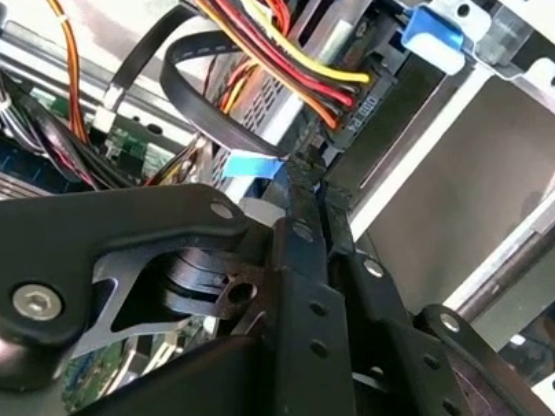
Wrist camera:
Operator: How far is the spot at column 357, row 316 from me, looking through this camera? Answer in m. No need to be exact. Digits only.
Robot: 0.11
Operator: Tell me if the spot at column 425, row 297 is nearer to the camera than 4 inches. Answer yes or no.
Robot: No
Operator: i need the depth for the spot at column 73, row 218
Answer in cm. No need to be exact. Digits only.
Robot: 9
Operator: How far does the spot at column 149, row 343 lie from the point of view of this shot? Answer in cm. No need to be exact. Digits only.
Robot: 30
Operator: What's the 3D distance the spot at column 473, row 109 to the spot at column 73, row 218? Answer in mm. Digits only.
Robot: 207
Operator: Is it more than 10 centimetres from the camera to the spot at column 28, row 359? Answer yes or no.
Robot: No
